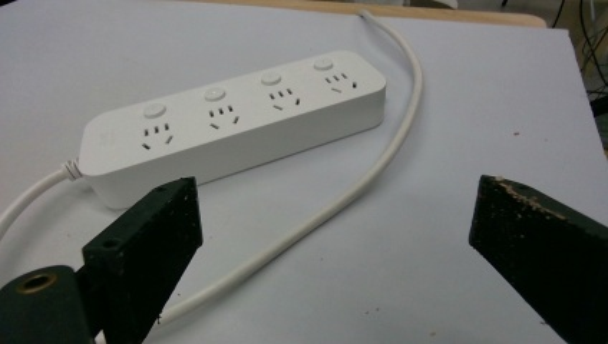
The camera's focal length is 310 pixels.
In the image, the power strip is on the left.
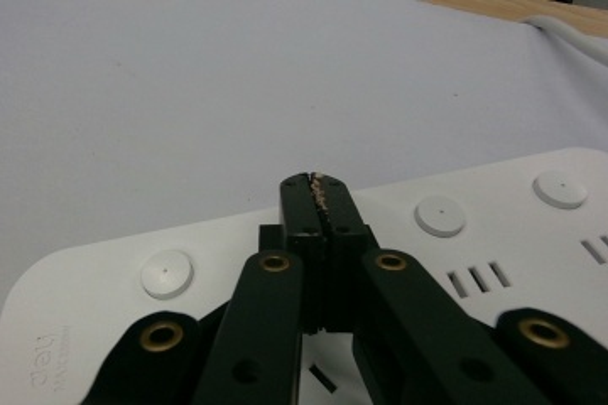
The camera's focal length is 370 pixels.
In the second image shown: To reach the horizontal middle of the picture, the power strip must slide left.
